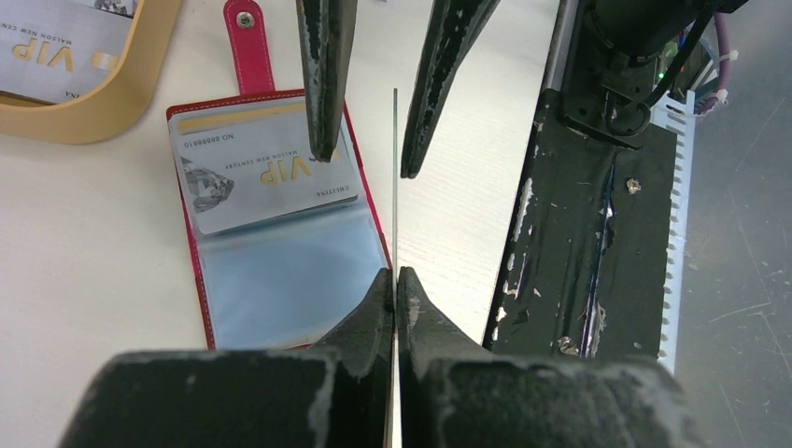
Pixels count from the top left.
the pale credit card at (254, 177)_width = 5.4 cm.
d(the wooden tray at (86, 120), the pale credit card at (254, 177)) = 8.3 cm.
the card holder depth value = 21.8 cm.
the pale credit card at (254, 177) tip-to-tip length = 8.7 cm.
